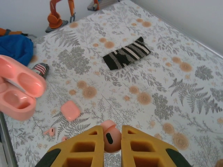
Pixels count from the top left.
Which is farther from the spot the photo was taken from, the spot at x=3, y=85 or the striped black sock at x=127, y=56?
(A) the spot at x=3, y=85
(B) the striped black sock at x=127, y=56
B
At what distance from the camera does the spot at x=33, y=18 appear?
(A) 41.1 inches
(B) 23.7 inches
(C) 71.4 inches
B
is the spot at x=181, y=64 further away than 50 inches from cam
(A) No
(B) Yes
A
Say how far the striped black sock at x=127, y=56 is from the spot at x=182, y=119.
(A) 10.8 inches
(B) 2.2 inches
(C) 23.7 inches
(D) 4.9 inches
A
For this image, determine the depth of the spot at x=53, y=79.
(A) 18.9 inches
(B) 11.9 inches
(C) 29.9 inches
(D) 7.6 inches
A
Which is further off, the spot at x=182, y=119 or the spot at x=6, y=35?
(A) the spot at x=6, y=35
(B) the spot at x=182, y=119
A
What's the camera depth reading for the spot at x=217, y=156?
(A) 46.7 inches
(B) 20.0 inches
(C) 30.5 inches
(D) 13.0 inches
D
What is the true 3D distance from the spot at x=3, y=85 to the spot at x=33, y=18?
(A) 49.4 inches
(B) 23.8 inches
B
